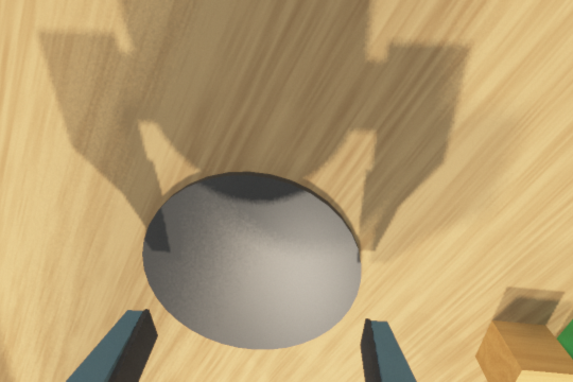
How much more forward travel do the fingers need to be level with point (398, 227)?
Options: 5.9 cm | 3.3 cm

3.3 cm

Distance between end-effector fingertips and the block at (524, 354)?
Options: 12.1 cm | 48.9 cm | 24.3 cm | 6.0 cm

12.1 cm

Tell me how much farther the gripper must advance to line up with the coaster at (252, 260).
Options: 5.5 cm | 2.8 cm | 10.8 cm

2.8 cm

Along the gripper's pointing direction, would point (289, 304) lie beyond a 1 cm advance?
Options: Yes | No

Yes

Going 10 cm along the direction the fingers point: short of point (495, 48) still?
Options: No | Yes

No

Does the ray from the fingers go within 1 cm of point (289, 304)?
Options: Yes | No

No

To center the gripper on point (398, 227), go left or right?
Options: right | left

right

